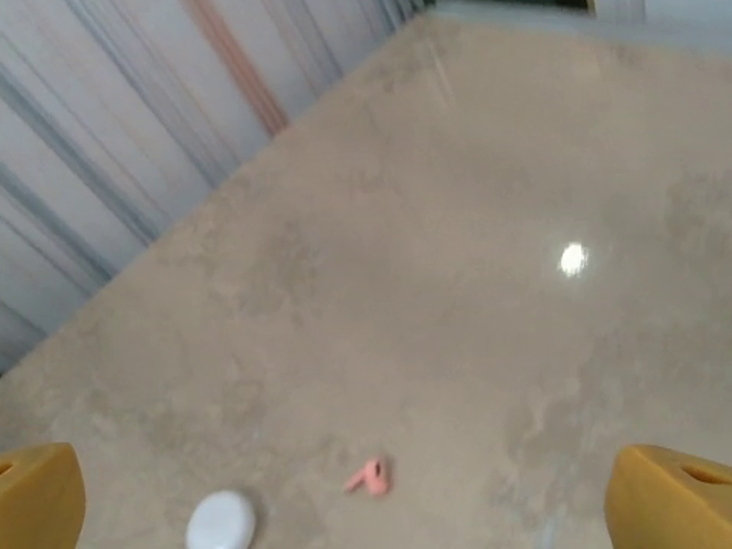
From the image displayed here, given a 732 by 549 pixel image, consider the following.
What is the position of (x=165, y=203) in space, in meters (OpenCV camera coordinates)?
(-0.260, -0.092, 0.763)

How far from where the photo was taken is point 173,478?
468mm

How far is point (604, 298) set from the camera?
1.349 ft

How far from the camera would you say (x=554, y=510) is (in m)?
0.342

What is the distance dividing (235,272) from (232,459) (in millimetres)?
206

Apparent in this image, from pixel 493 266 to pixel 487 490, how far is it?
174 mm

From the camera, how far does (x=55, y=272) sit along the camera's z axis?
2.348 ft

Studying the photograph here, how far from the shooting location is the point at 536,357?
15.95 inches

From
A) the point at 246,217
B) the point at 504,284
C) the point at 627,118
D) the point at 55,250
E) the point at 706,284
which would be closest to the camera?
the point at 706,284

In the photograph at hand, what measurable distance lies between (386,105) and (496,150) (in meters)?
0.177

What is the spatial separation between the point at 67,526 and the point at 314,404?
37.0 cm

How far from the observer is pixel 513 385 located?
399mm

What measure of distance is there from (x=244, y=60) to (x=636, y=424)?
618mm

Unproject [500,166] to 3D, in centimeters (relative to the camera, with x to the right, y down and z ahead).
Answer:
(11.9, -9.6, 53.6)

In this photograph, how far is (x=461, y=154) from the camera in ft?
1.866

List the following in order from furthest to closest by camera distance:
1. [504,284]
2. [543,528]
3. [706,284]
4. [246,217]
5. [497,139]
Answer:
[246,217]
[497,139]
[504,284]
[706,284]
[543,528]

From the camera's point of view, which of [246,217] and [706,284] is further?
[246,217]

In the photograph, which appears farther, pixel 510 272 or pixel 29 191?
pixel 29 191

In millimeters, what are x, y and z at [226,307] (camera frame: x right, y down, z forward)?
(-134, 31, 572)

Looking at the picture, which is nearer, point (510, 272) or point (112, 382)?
point (510, 272)

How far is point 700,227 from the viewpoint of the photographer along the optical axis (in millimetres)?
415

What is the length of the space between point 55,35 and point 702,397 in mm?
670

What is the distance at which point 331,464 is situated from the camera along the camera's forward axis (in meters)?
0.418
